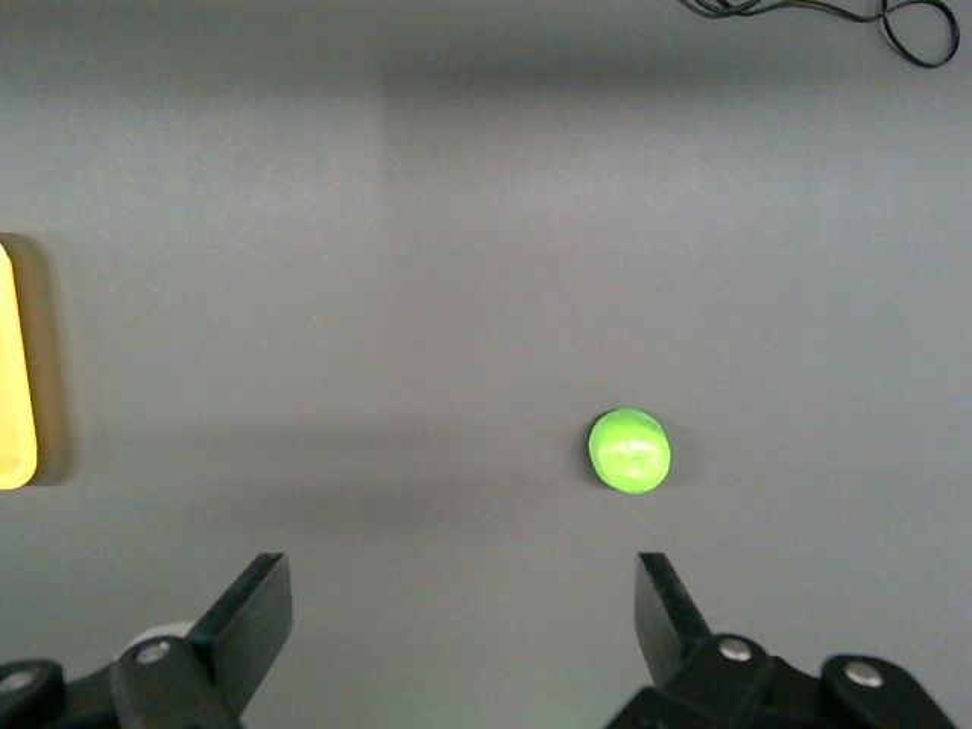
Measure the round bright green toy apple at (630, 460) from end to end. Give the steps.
Actual size ≈ 7.9 cm
Opposite edges: (630, 409), (630, 492)
Apparent size = 492 - 409 = 83 px
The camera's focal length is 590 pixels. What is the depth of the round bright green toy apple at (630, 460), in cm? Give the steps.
Distance = focal length * actual size / apparent size = 590 * 7.9 / 83 = 56.2 cm
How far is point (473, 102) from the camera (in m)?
0.546
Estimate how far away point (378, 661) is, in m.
0.657
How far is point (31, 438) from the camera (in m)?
0.593
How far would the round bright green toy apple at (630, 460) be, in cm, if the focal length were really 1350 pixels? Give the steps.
Distance = focal length * actual size / apparent size = 1350 * 7.9 / 83 = 128.5 cm
